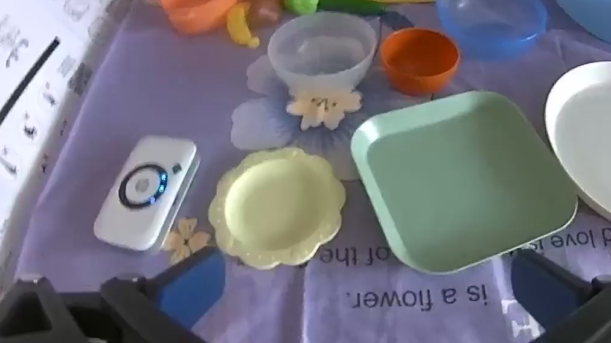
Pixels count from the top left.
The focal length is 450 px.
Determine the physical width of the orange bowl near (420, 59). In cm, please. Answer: It's about 6.6 centimeters across.
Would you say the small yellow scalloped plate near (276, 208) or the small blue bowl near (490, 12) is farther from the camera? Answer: Looks like the small blue bowl.
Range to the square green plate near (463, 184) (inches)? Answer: It's about 12.7 inches away.
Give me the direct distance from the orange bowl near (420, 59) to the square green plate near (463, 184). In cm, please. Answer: My estimate is 12.8 centimeters.
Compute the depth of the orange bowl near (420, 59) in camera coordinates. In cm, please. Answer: Somewhere near 39.3 centimeters.
